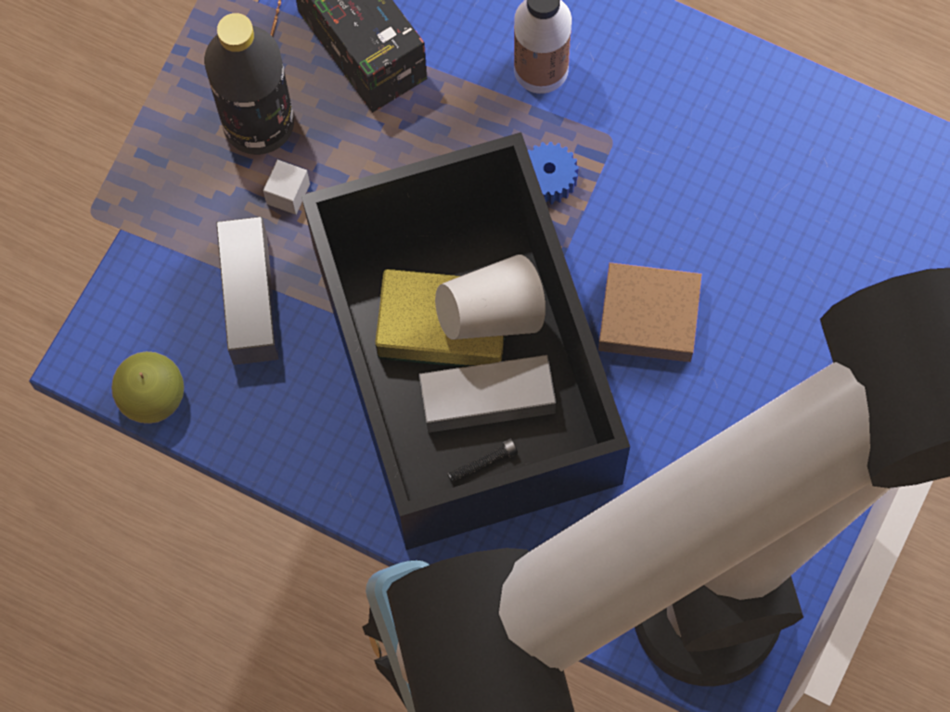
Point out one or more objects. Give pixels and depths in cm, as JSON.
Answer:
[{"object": "cup", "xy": [493, 301], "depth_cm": 185.8}, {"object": "box", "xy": [649, 312], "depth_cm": 193.6}]

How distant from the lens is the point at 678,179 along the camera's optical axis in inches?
79.01

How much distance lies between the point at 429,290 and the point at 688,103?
31.7 centimetres

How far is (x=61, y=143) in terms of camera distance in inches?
116.85

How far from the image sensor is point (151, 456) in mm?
2823

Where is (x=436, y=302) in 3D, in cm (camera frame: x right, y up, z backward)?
(-3.4, 4.7, -189.0)

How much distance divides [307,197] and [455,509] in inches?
11.88

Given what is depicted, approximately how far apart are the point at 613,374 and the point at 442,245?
0.648 feet

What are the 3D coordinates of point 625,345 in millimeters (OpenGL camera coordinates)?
(134, 9, -1929)

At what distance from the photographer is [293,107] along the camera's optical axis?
203.5cm

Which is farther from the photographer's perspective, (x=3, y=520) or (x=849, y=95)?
(x=3, y=520)

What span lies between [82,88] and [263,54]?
1.172 m

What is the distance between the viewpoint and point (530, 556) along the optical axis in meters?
1.355

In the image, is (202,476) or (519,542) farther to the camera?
(202,476)

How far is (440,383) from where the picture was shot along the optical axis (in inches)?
75.14

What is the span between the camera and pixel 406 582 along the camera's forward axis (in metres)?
1.359

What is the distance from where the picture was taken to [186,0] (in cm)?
303.6

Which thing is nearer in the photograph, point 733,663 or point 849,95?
point 733,663
